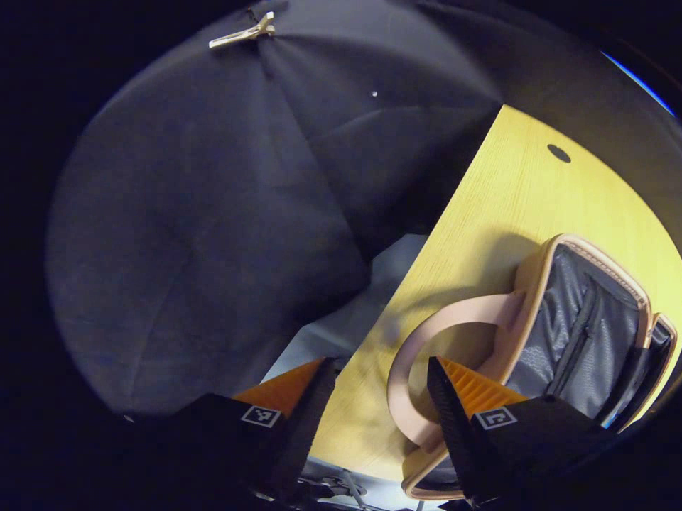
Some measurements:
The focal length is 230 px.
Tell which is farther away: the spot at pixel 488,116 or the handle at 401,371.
the spot at pixel 488,116
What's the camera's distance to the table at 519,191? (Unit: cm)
23.3 cm
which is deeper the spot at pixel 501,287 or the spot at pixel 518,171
the spot at pixel 518,171
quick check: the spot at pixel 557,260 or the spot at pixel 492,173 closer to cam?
the spot at pixel 557,260
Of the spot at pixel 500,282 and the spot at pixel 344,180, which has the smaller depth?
the spot at pixel 500,282
